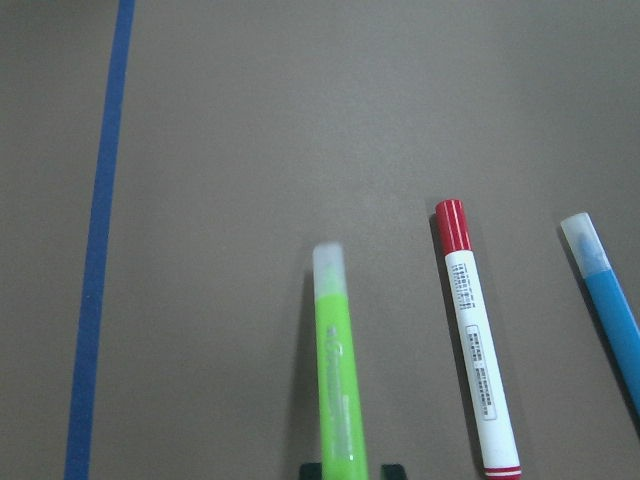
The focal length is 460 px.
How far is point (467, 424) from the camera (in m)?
0.225
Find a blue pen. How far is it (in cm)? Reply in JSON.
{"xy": [607, 295], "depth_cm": 24.9}
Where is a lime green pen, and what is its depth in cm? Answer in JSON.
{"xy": [341, 415], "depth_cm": 16.7}
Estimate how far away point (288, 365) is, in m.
0.227
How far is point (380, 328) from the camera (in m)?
0.239
